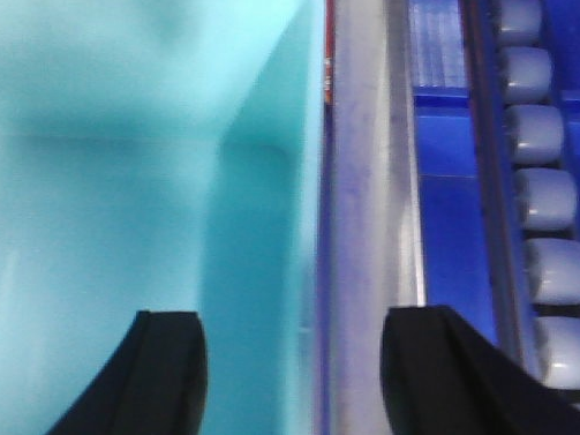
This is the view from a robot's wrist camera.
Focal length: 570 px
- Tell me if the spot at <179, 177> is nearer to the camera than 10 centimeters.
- no
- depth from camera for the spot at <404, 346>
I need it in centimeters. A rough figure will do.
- 10 centimeters
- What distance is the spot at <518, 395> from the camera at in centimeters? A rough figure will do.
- 8 centimeters
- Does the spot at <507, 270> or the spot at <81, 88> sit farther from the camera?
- the spot at <507, 270>
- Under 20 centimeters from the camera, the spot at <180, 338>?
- yes
